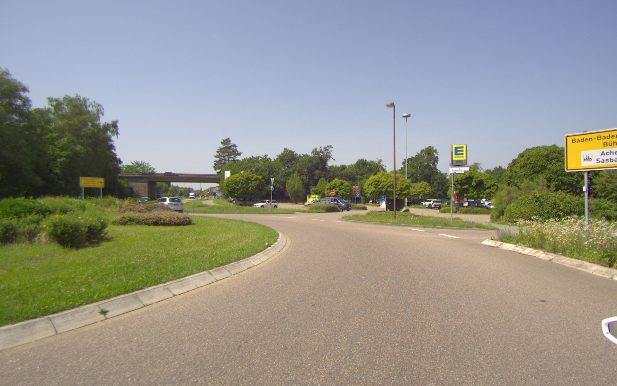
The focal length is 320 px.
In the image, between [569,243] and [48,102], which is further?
[48,102]

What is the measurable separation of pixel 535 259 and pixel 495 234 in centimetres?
402

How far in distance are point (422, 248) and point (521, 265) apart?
2608 millimetres

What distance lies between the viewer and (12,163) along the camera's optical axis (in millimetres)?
43717

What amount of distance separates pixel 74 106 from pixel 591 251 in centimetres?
8040

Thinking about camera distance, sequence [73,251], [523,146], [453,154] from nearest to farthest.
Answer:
[73,251] → [523,146] → [453,154]

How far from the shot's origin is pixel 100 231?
9584 millimetres

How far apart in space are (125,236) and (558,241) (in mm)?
11823

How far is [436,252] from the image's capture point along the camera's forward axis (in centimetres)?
879

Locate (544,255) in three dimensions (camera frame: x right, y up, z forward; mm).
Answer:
(6223, -1550, 8415)

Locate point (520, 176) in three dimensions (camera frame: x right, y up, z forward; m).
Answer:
(13.56, 1.19, 20.43)

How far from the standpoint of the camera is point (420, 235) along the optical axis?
12801 millimetres

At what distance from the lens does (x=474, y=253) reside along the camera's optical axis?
857 cm

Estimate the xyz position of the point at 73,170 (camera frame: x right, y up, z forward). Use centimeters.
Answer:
(-4134, 419, 5504)

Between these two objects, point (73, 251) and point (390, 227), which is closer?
point (73, 251)

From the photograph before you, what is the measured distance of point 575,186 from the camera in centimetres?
2135

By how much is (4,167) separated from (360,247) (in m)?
54.2

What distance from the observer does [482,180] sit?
37.2 metres

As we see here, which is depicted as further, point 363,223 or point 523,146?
point 523,146

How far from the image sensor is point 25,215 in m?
8.25

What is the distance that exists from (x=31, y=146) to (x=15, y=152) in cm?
511

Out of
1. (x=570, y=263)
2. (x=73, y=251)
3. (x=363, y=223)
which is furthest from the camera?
(x=363, y=223)

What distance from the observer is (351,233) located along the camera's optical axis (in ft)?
43.4
